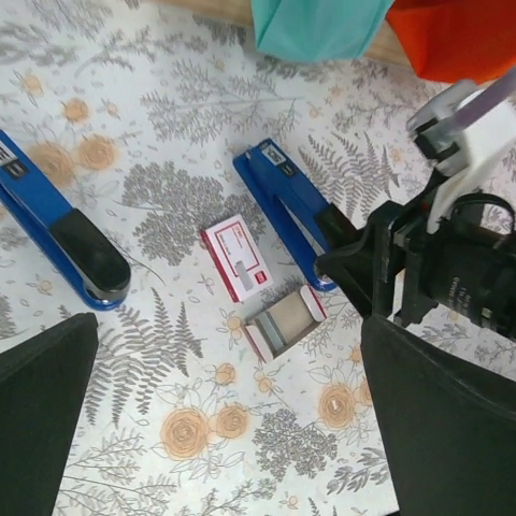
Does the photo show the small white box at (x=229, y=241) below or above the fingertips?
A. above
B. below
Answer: A.
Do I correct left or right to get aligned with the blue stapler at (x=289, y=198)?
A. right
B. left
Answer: A.
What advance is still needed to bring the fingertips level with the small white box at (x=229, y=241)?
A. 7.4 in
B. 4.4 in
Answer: A.
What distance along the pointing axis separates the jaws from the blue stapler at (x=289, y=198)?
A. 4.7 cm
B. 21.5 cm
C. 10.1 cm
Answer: B.
